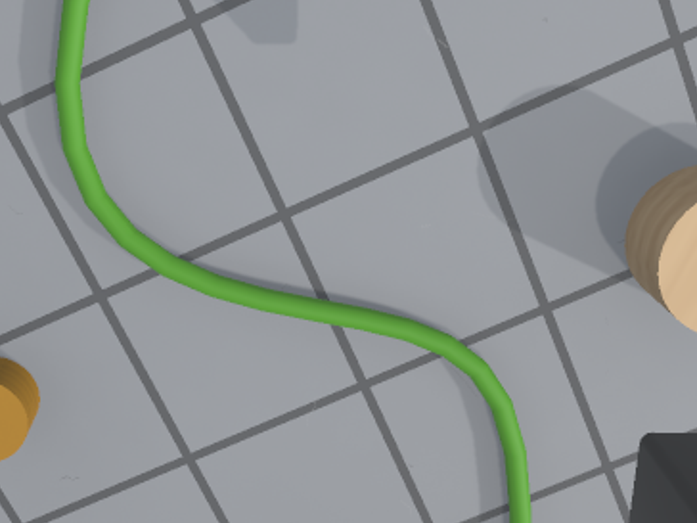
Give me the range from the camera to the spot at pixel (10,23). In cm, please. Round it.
25 cm.
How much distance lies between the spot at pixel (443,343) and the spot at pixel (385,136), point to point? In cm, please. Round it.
6 cm.
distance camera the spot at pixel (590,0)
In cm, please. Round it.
26 cm.
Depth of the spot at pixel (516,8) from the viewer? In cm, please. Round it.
26 cm.
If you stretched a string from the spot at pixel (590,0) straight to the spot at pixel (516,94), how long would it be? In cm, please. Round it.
3 cm.
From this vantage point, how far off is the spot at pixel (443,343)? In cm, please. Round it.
28 cm.
